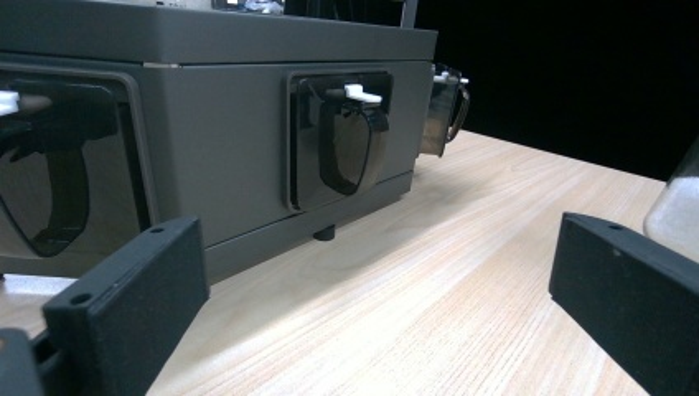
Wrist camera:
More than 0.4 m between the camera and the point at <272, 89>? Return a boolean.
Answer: false
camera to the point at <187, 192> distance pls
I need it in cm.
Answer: approximately 16.2 cm
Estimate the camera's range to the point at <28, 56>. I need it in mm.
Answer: approximately 132 mm
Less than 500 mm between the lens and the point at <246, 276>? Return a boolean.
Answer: true
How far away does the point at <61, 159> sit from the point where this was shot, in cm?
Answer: approximately 13.9 cm
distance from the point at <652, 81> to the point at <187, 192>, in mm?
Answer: approximately 1000 mm
